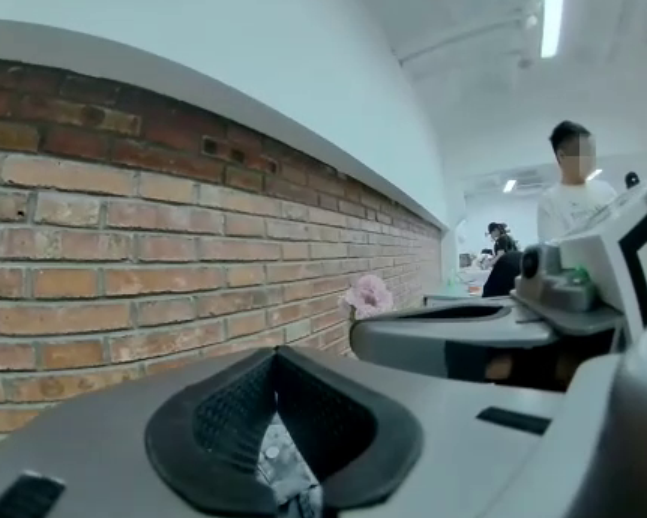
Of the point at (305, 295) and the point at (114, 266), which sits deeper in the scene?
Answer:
point at (305, 295)
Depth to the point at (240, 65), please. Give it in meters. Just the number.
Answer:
0.316
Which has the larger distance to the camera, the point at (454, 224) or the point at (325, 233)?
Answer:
point at (454, 224)
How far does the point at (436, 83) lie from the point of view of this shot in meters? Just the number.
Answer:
2.265
